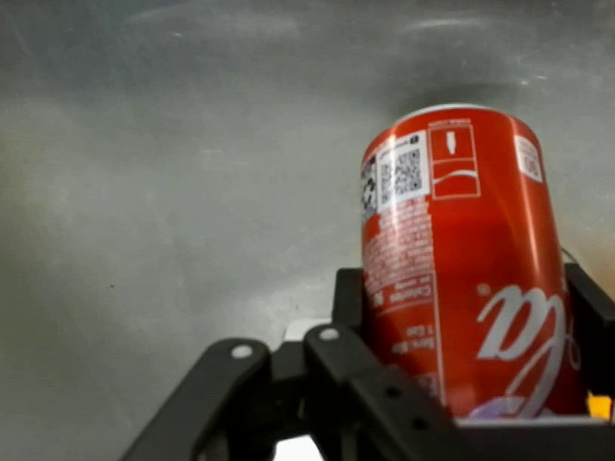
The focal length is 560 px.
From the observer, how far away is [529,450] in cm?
8.6

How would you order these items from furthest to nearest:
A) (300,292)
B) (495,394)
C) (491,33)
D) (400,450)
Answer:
(300,292) → (491,33) → (495,394) → (400,450)

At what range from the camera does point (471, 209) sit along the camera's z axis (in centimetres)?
13.8

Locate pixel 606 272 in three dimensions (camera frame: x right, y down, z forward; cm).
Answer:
(12.7, 1.8, 22.7)

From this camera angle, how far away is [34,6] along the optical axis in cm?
17.4

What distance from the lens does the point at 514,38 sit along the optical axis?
0.167m

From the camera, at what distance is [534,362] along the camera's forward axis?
0.121 m

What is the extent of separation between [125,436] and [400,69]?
233 mm

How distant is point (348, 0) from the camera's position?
0.544 ft

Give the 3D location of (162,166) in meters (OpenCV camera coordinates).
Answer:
(-0.054, -0.024, 0.215)

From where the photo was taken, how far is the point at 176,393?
106mm

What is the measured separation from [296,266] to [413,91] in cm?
9.6

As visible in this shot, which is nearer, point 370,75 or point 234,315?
point 370,75

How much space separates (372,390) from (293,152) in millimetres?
125

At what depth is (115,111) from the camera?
0.200m

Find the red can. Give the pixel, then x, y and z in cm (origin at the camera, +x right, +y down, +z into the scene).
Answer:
(464, 221), at (4.0, -0.2, 13.7)

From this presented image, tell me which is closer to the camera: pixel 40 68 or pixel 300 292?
pixel 40 68

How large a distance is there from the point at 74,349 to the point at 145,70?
13.0cm
